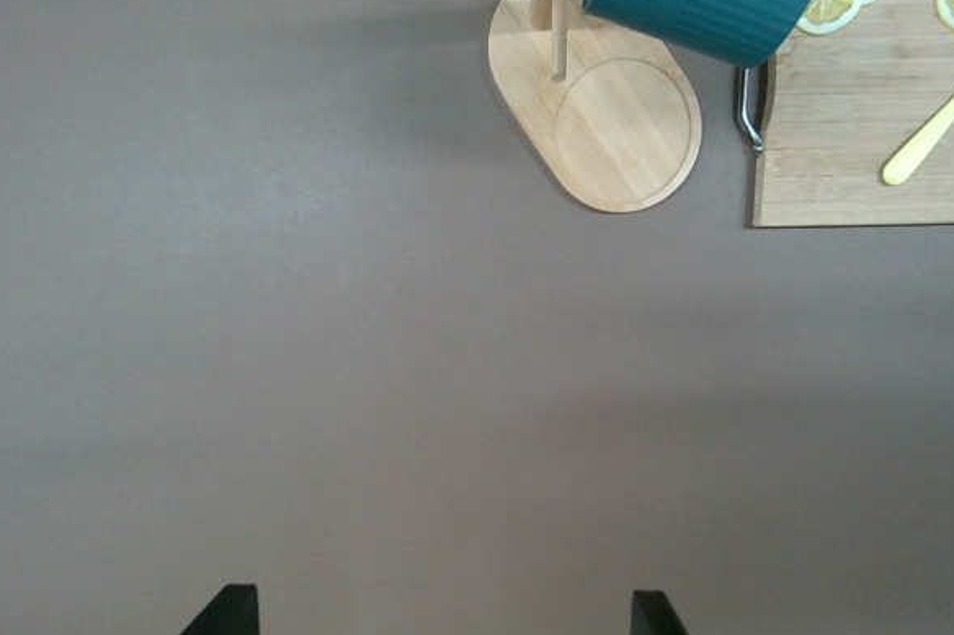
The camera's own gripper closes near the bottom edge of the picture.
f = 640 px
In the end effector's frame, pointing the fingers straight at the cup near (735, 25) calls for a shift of 13.4 centimeters to the right and 22.7 centimeters up.
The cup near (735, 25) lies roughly 31.2 centimeters from the fingertips.
